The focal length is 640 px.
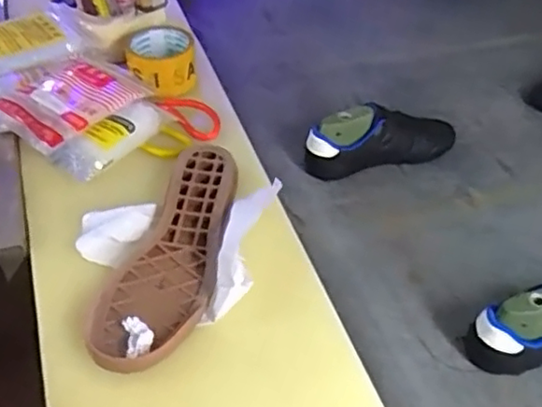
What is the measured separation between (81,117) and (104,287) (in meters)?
0.233

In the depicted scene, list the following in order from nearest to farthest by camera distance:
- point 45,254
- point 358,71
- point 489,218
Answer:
point 45,254 → point 489,218 → point 358,71

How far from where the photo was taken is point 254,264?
2.094ft

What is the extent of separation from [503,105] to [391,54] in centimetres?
20.2

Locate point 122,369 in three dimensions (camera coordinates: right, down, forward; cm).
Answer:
(-12.5, 14.0, 53.9)

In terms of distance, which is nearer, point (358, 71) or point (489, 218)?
point (489, 218)

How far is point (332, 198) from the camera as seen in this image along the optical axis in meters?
0.821

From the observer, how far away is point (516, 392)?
62.3 centimetres

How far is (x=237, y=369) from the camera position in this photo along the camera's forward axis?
0.571m

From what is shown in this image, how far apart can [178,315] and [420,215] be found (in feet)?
1.163

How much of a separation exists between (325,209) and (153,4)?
0.372m

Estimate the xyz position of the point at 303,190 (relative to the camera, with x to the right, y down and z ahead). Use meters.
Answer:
(0.042, -0.016, 0.830)

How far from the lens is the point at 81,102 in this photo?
760 millimetres

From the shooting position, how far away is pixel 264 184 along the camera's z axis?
27.93 inches

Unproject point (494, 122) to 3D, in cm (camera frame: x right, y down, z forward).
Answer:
(33.0, -11.9, 94.0)

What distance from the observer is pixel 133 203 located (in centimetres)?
68.5

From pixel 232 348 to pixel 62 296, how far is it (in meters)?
0.171

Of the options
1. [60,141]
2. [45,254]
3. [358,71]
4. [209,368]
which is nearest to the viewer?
[209,368]

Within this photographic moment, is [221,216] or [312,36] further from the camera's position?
[312,36]

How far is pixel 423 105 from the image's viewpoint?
3.096 feet

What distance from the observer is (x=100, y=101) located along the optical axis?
2.543 ft

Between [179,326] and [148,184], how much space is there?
0.193m

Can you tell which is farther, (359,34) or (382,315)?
(359,34)
